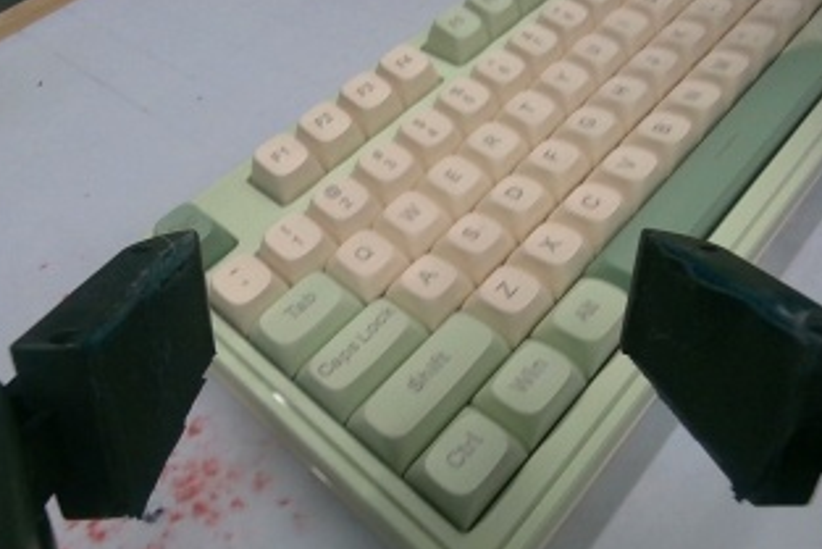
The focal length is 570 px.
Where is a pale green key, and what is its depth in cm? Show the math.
Pixel: (432, 384)
Edge pixels: (373, 448), (485, 326)
Apparent span = √((485 − 373)² + (448 − 326)²) = 166 px
Actual span ≈ 3.9 cm
Distance from the camera = focal length × actual span / apparent span = 570 × 3.9 / 166 = 13.4 cm
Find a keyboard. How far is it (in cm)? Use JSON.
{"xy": [586, 114], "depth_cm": 17.7}
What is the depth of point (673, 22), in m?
0.20
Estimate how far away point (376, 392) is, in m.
0.14
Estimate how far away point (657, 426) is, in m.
0.15
